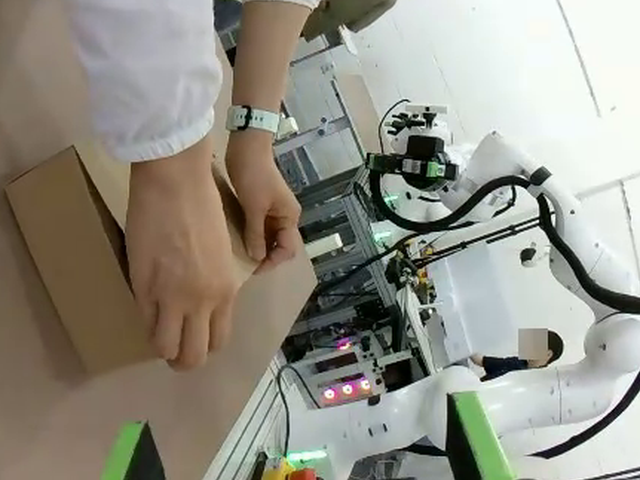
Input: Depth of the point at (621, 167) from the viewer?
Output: 12.6 ft.
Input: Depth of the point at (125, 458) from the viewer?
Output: 0.4 ft.
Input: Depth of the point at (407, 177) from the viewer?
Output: 2.9 ft.
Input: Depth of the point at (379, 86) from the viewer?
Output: 13.4 ft.
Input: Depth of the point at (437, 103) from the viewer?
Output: 13.3 ft.
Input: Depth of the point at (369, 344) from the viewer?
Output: 9.5 ft.
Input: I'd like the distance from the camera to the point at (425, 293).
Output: 9.4 ft.
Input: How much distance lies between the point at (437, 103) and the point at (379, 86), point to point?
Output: 1.5 ft.
